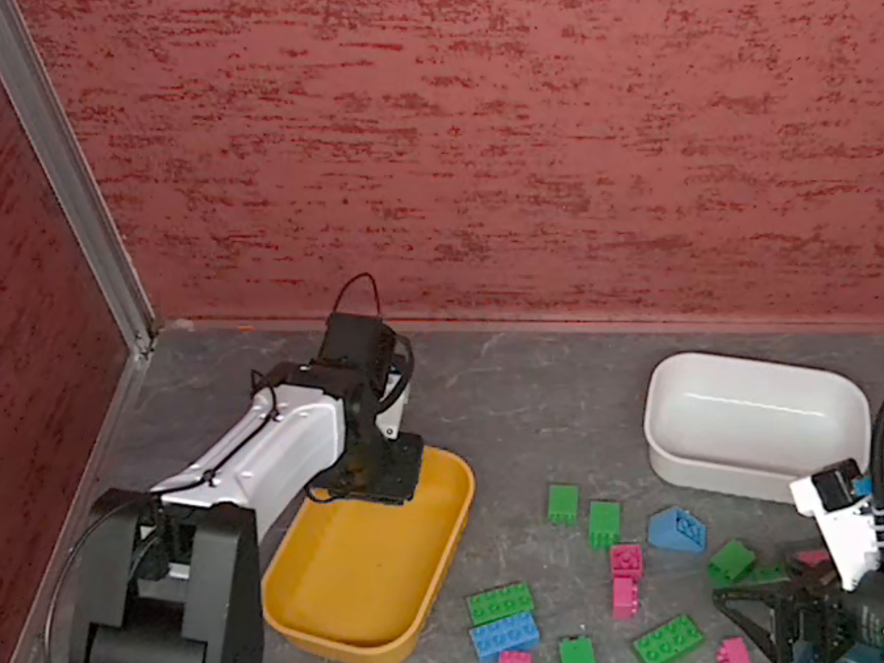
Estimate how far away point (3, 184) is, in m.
0.98
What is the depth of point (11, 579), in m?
1.00
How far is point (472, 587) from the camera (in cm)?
99.9
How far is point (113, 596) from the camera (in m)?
0.54
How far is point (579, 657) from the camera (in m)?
0.92
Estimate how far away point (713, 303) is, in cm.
126.3
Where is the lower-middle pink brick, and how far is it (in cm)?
(626, 582), 97.6 cm
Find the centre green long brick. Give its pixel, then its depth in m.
(675, 636), 0.946 m
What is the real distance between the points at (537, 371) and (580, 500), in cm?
21.6
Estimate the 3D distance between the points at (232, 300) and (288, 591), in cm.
46.8
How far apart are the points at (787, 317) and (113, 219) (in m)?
0.87
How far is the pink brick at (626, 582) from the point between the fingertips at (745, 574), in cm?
19.2
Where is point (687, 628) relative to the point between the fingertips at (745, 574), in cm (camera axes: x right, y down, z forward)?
-2.9, 7.8, 14.5
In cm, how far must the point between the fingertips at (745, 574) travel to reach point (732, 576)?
17.6
